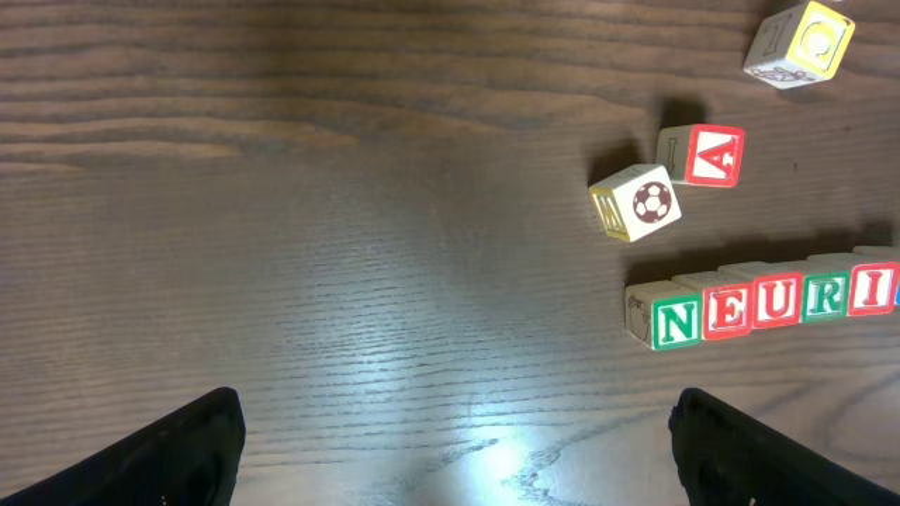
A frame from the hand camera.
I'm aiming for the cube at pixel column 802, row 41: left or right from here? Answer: right
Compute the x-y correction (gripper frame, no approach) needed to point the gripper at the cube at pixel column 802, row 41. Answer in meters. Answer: right: 0.176 meters and up: 0.068 meters
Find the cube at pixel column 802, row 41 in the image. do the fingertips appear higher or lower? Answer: lower
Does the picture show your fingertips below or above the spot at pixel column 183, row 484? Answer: above
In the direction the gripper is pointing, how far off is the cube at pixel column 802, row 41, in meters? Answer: 0.181 meters
